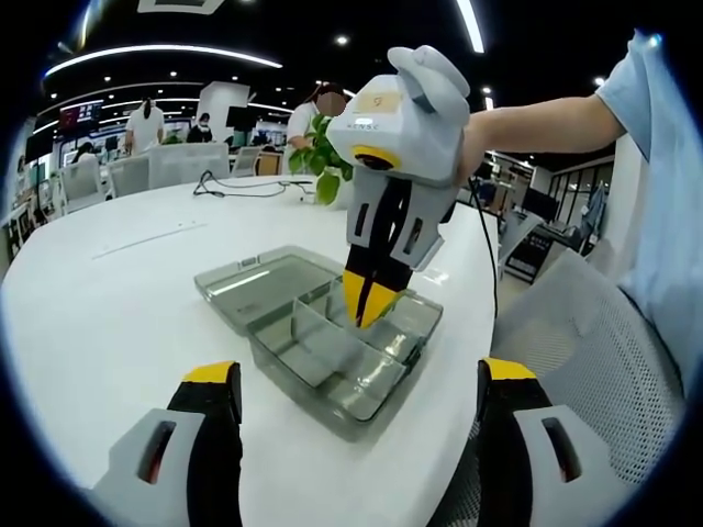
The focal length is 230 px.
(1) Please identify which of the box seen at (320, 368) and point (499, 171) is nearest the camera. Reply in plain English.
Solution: The nearer to the camera, of the box seen at (320, 368) and point (499, 171), is the box seen at (320, 368).
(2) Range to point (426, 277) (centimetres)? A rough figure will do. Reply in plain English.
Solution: Measured from the camera, point (426, 277) is 40 cm away.
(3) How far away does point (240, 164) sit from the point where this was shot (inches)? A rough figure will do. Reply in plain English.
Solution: The camera sees point (240, 164) at a depth of 96 in.
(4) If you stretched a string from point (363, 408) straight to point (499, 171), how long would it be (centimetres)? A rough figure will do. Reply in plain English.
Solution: A string stretched from point (363, 408) to point (499, 171) would measure 593 cm.
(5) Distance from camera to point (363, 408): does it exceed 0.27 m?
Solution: No.
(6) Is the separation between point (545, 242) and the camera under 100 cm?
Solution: No.
